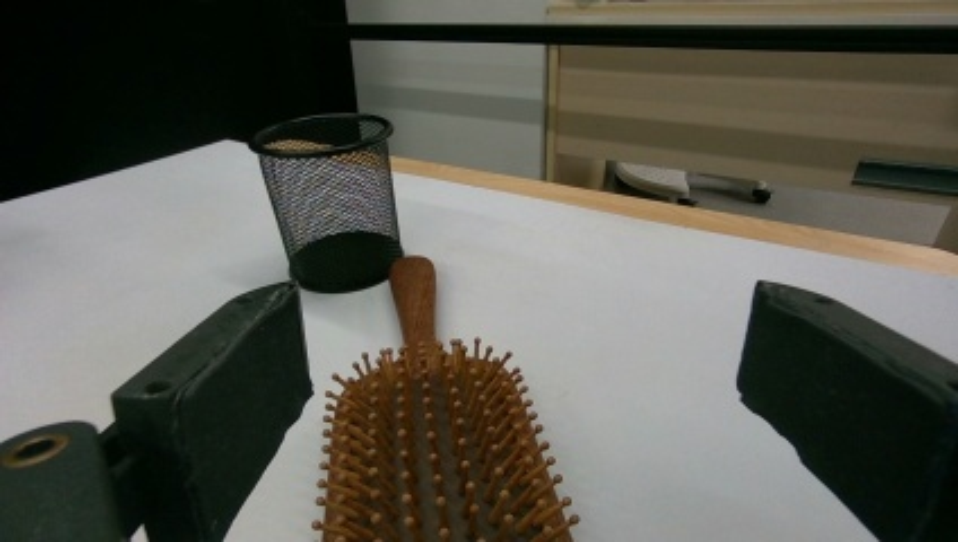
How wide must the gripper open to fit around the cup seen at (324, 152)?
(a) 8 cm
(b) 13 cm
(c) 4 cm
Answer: (a)
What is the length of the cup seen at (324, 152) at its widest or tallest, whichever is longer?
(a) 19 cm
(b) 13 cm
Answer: (b)
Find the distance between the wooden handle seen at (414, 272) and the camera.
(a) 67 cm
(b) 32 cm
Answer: (b)
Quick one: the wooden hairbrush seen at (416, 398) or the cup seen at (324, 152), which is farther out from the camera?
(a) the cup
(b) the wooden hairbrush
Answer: (a)
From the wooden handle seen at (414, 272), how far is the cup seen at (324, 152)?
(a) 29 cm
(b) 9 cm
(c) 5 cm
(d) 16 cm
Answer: (b)
